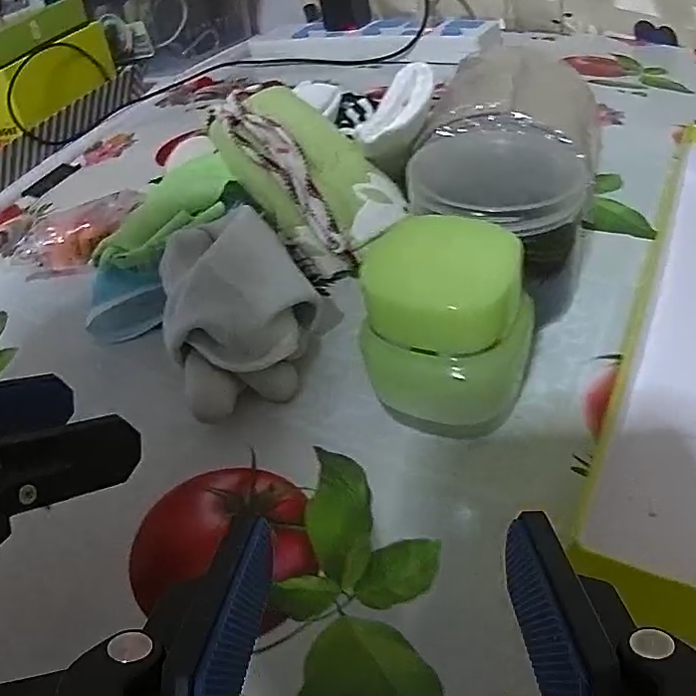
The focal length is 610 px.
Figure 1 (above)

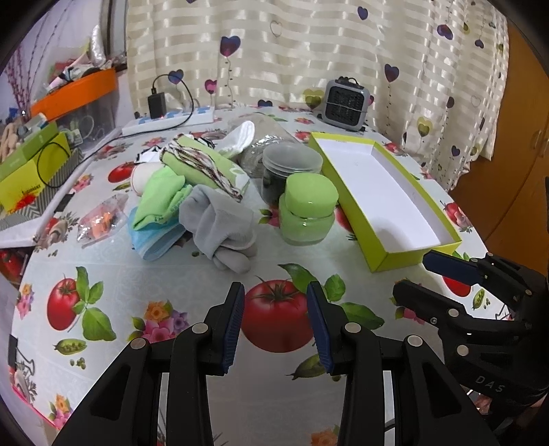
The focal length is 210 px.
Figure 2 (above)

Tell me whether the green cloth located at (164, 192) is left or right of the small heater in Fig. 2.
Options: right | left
left
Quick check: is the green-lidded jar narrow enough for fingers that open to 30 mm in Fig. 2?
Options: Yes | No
No
